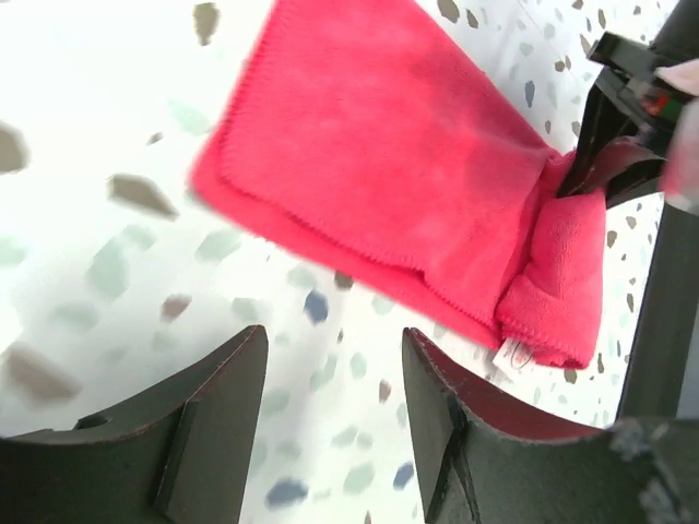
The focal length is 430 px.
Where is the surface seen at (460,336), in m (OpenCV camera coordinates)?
(0.065, 0.045, 0.267)

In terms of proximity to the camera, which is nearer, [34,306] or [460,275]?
[34,306]

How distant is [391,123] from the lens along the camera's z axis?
0.770 feet

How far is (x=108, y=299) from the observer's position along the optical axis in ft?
0.526

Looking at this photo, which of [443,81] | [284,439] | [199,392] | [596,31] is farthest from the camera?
[596,31]

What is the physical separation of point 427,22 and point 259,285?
0.182 metres

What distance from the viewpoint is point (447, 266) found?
25.1 cm

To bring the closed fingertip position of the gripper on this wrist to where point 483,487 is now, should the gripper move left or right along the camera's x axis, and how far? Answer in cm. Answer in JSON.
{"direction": "right", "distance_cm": 2.6}

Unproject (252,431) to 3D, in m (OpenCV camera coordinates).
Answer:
(-0.032, 0.051, 0.129)

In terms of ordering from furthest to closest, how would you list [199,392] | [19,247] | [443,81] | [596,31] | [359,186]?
[596,31]
[443,81]
[359,186]
[19,247]
[199,392]

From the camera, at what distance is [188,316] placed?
0.176 metres

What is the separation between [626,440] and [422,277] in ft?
0.684

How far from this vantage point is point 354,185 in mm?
220

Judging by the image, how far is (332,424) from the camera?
216mm

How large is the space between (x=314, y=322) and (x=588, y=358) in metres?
0.170

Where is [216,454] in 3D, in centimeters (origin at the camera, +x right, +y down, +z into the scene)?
(-3.1, 4.2, 9.4)

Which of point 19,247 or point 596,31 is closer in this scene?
point 19,247

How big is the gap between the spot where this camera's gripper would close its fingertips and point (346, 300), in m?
0.072

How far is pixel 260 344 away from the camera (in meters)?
0.139

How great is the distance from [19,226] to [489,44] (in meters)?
0.280

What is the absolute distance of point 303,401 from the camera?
0.206 meters

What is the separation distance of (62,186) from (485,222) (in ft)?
0.726

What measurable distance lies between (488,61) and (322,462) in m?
0.265

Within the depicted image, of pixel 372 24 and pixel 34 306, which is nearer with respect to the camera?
pixel 34 306

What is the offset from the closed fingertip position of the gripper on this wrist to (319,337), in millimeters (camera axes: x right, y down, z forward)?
(-10, 11, 63)

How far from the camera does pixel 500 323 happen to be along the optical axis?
0.275 metres

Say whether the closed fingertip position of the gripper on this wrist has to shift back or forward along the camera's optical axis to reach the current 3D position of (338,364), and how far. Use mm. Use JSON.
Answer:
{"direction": "forward", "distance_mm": 69}
